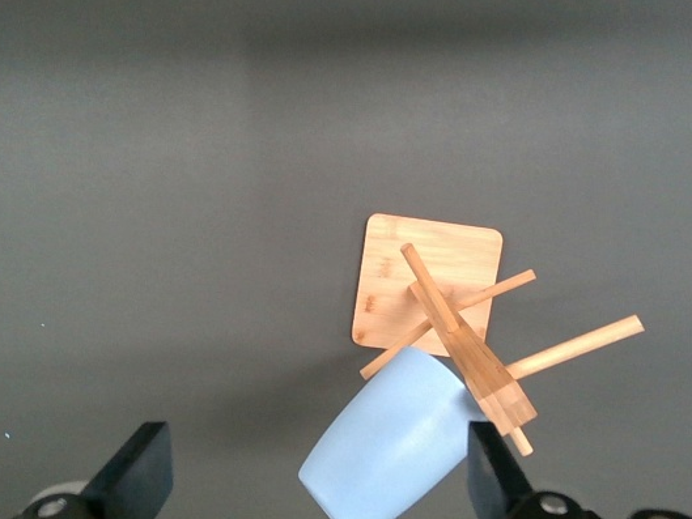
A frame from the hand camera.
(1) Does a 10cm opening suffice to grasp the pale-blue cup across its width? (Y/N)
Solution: Y.
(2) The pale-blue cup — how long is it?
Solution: 10.9cm.
